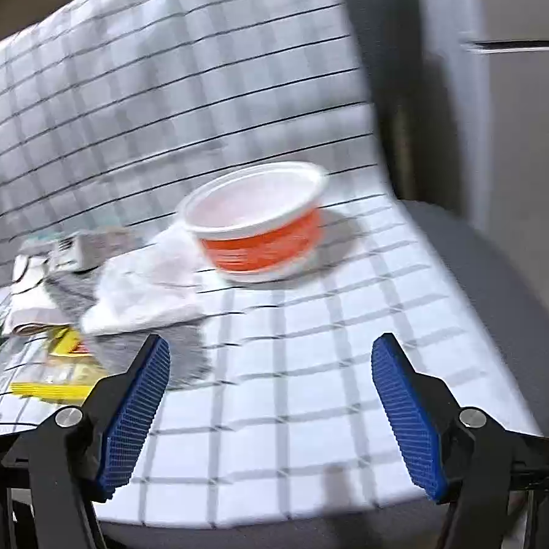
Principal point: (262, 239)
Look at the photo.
Using a camera-centered coordinate system with x forward, y right, z up, where is the white tissue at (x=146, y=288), in inches?
(13.4, -4.5, -1.6)
